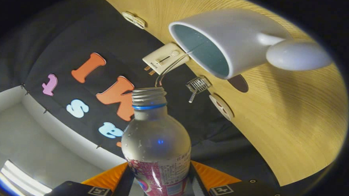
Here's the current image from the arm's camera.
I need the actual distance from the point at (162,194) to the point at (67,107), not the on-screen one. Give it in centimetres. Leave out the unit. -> 109.1
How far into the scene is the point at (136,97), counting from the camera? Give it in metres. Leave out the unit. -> 0.093
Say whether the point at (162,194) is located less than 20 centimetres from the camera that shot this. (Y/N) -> Y
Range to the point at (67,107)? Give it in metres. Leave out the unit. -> 0.782
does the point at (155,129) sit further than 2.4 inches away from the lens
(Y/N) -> Y
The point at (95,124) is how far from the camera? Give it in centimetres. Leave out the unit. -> 93.9
